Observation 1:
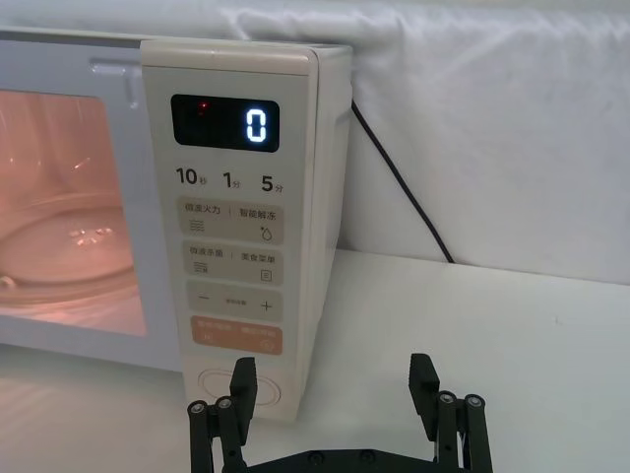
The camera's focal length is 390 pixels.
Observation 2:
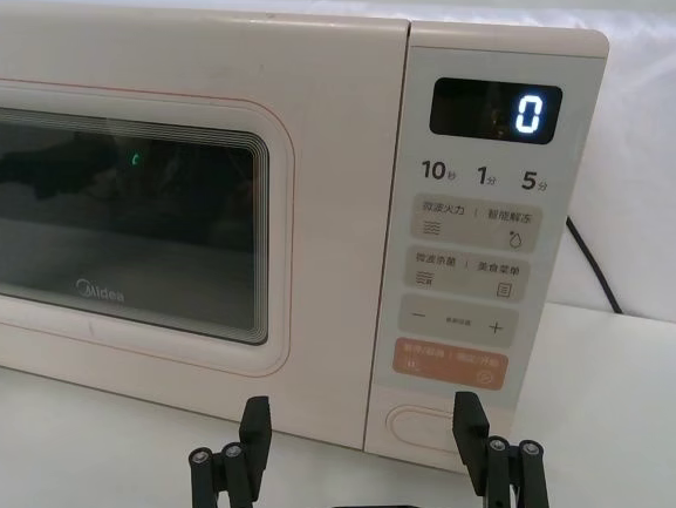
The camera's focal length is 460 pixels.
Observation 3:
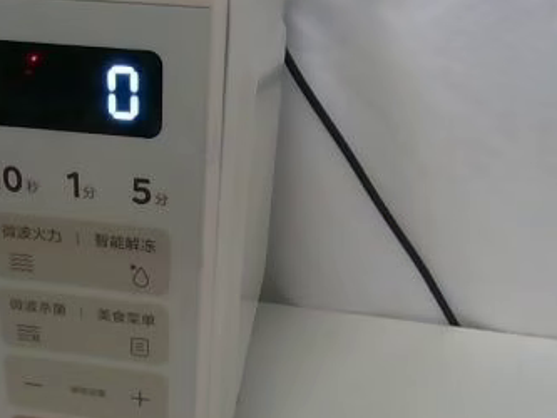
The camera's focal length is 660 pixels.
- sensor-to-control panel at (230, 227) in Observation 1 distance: 0.21 metres
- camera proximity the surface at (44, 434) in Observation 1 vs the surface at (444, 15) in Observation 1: the surface at (44, 434) in Observation 1
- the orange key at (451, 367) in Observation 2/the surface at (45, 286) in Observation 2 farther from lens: the surface at (45, 286) in Observation 2
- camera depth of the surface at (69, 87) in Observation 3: 0.18 metres
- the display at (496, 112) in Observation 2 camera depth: 0.20 metres
